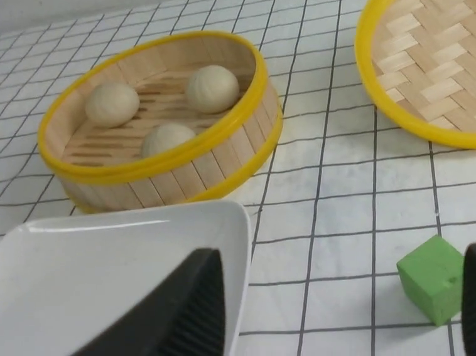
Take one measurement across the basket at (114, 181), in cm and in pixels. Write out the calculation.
Physical size: about 22.2 cm
Opposite edges: (38, 142), (278, 102)
Size in pixels = sqrt((278 - 38)^2 + (142 - 102)^2) = 243 px
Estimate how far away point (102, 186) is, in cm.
47.5
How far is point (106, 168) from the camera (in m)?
0.466
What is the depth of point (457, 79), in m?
0.504
